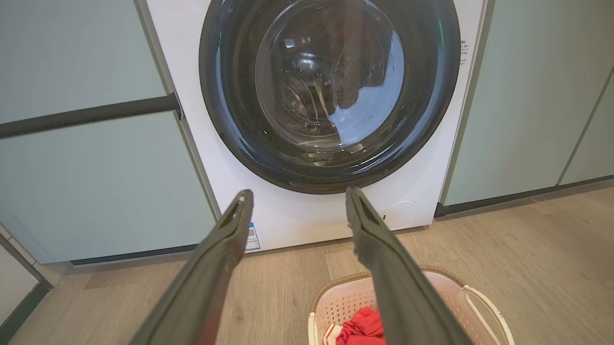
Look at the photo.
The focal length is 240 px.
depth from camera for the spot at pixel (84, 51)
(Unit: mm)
395 millimeters
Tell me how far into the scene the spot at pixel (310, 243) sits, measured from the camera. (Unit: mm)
707 millimeters
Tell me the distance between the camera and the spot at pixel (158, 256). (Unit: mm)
748 millimeters
